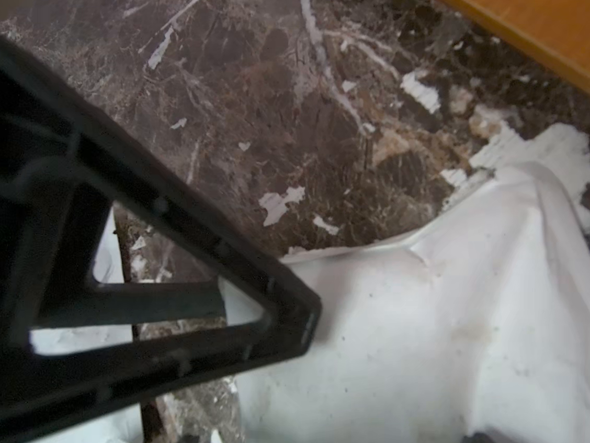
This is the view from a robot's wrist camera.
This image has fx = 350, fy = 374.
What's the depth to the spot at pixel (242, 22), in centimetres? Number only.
19.8
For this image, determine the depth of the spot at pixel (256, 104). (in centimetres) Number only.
17.3
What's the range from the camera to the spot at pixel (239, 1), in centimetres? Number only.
20.6
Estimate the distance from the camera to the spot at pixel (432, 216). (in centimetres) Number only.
11.7
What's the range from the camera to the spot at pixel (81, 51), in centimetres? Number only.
26.7
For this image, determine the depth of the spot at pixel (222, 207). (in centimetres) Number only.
16.2
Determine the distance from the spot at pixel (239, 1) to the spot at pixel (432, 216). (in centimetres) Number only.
15.9
